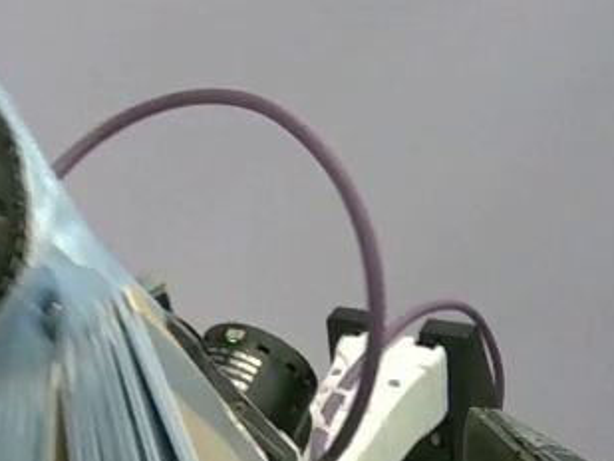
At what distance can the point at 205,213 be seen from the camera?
920 mm

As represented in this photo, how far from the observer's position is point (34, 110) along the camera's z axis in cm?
93.5

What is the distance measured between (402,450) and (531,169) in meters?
0.43

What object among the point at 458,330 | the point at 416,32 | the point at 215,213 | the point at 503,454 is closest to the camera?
the point at 503,454

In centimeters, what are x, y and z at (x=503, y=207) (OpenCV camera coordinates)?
(18.7, -2.0, 85.9)

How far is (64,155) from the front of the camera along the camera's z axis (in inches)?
35.30

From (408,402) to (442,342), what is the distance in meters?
0.05

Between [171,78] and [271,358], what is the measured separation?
1.949 feet

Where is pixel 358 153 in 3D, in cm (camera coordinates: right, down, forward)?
(4.8, -7.4, 87.6)

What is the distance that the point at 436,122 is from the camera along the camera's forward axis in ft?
2.81

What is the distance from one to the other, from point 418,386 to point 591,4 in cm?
47.1

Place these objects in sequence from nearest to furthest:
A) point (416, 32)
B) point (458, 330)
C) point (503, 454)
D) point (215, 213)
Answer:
point (503, 454) < point (458, 330) < point (416, 32) < point (215, 213)

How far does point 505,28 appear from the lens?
32.77 inches

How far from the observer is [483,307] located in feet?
2.88

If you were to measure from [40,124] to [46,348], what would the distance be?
886 mm

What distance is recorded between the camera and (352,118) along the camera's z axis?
0.87m

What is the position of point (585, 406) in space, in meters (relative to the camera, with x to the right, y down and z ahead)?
(0.276, 0.178, 0.878)

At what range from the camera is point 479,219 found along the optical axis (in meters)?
0.86

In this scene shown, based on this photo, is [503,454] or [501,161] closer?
[503,454]

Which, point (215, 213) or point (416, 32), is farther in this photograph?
point (215, 213)

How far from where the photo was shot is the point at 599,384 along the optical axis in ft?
2.86
